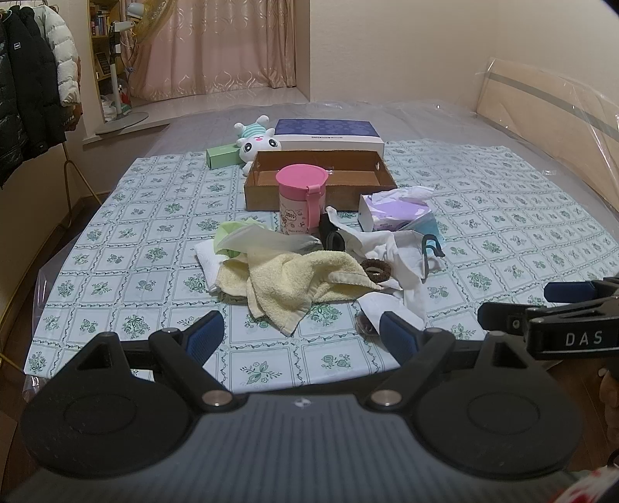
The open brown cardboard box near [351, 196] lies at roughly 61.7 cm from the camera.
The purple tissue pack near [394, 213] lies at roughly 52.2 cm from the camera.
In camera coordinates, the green floral checked cloth near [154, 217] has a depth of 62.9 cm.
The point at [520, 189] appears at a camera distance of 76.6 cm.
Of the crumpled yellow towel near [293, 283] and the point at [413, 33], the one in front from the camera's view is the crumpled yellow towel near [293, 283].
Looking at the point at [175, 28] and the pink-lidded cup near [299, 201], the one further back is the point at [175, 28].
From the viewpoint of this photo, the point at [297, 141] is 84.7 cm away.
Given the point at [178, 248] and the point at [119, 190], the farther one from the lens is the point at [119, 190].
